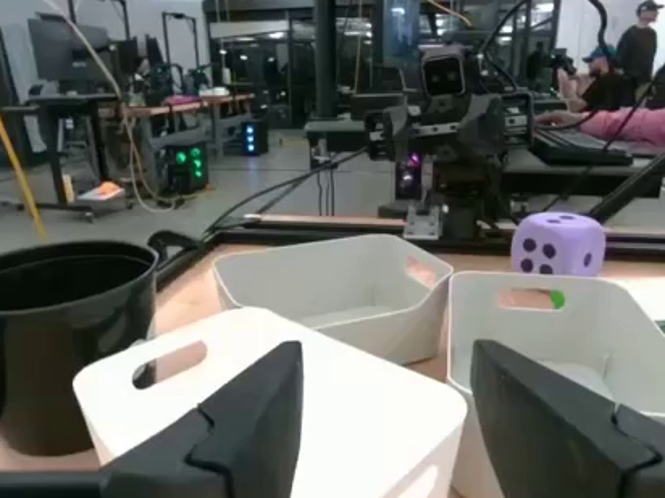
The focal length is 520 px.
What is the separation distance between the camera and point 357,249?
1.850ft

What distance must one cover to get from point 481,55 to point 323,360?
1.545 feet

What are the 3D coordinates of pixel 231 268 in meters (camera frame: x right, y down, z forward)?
(-0.098, 0.019, 0.510)

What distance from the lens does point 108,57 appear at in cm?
445.2

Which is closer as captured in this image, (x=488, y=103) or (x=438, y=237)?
(x=488, y=103)

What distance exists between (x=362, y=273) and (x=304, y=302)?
7.2 cm

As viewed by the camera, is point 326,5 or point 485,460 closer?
point 485,460

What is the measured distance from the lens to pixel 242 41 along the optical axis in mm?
5258

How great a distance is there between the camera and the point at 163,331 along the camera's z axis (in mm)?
549

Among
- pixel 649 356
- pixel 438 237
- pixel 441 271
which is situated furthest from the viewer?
pixel 438 237

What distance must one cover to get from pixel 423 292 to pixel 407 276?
0.105 ft

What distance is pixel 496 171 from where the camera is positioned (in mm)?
708

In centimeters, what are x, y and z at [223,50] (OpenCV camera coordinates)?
(-109.3, -199.1, 530.5)

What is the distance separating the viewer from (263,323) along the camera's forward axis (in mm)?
374

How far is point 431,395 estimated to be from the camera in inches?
11.25

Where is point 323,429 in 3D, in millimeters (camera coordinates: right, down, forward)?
(-5, 101, 288)

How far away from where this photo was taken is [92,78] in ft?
14.33

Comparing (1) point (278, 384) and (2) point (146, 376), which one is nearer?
(1) point (278, 384)

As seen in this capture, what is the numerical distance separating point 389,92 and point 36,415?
3.527 ft

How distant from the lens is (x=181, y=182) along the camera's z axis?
4.64 metres

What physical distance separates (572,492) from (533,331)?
16.26 inches

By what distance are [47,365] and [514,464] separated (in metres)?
0.33

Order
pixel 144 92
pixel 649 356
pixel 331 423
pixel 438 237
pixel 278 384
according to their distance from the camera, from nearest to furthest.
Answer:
pixel 278 384 → pixel 331 423 → pixel 649 356 → pixel 438 237 → pixel 144 92
